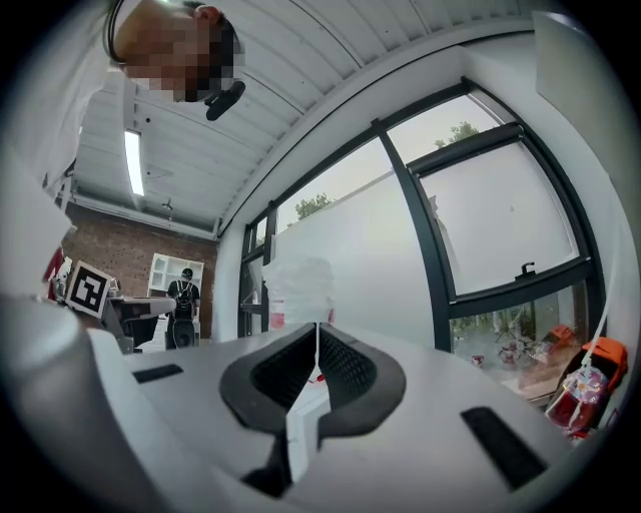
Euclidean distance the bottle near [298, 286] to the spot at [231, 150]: 1926 mm
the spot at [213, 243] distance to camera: 2979 mm
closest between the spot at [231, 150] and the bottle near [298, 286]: the bottle near [298, 286]
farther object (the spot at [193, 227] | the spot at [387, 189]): the spot at [193, 227]
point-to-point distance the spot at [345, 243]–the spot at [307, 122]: 1154 mm
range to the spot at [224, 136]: 1263 mm
